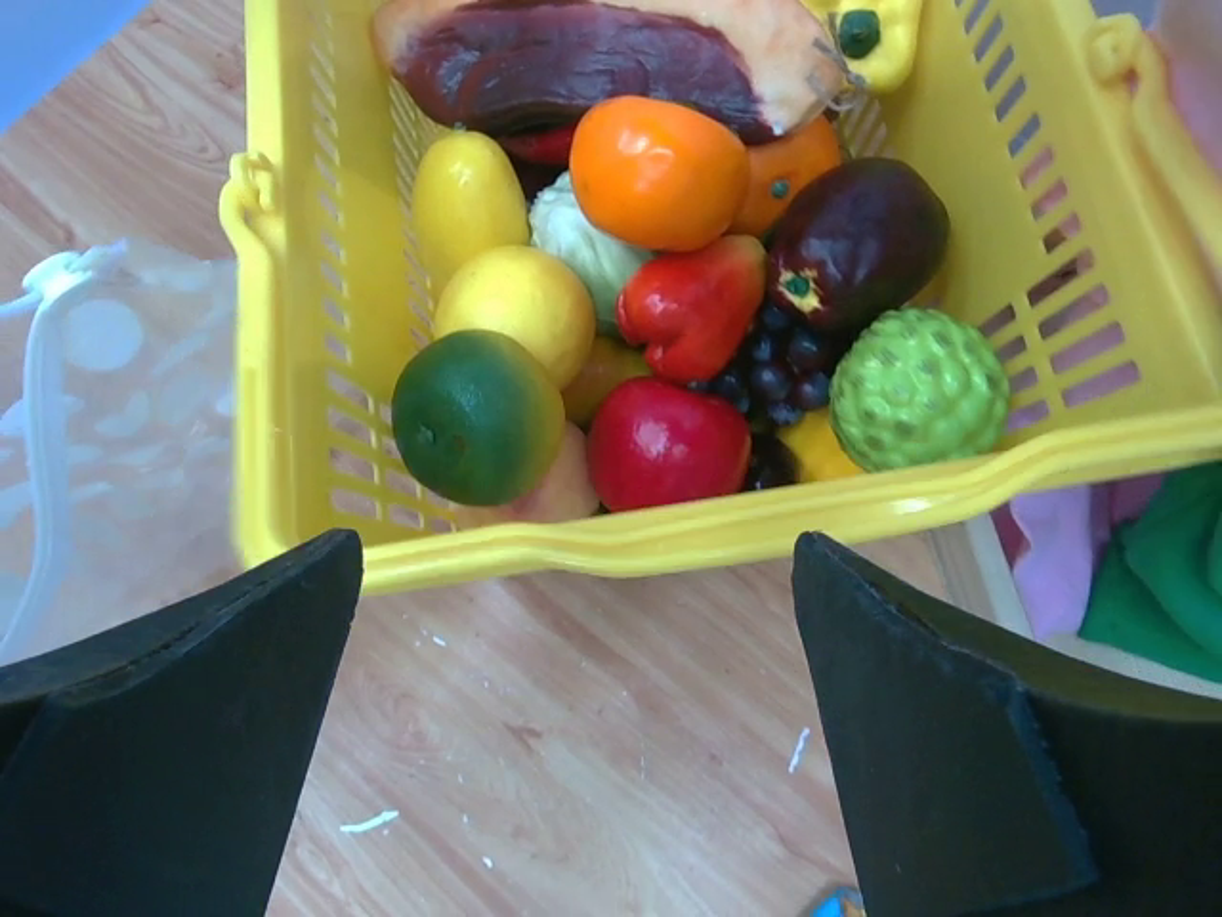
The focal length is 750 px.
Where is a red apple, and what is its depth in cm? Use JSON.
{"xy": [665, 442], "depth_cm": 34.6}
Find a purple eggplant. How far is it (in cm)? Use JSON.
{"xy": [858, 239], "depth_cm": 31.9}
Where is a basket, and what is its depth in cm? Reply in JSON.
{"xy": [764, 528], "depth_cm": 22.0}
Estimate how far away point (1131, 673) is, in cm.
42.6
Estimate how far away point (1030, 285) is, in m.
0.310
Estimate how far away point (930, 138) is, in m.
0.361
